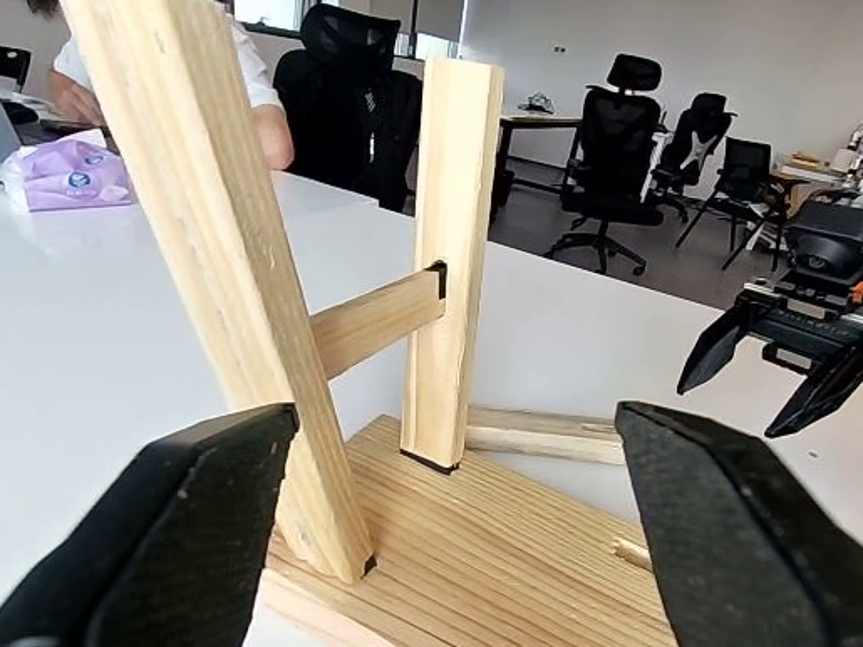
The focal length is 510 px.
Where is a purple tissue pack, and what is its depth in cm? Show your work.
Location: (66, 173)
Opposite edges: (59, 140), (73, 209)
Apparent span = √((73 - 59)² + (209 - 140)²) = 70 px
Actual span ≈ 8.3 cm
Distance from the camera = focal length · actual span / apparent span = 510 · 8.3 / 70 = 60.5 cm
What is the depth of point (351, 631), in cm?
21.6
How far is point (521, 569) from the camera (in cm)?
25.0
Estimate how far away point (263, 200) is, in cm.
13.8
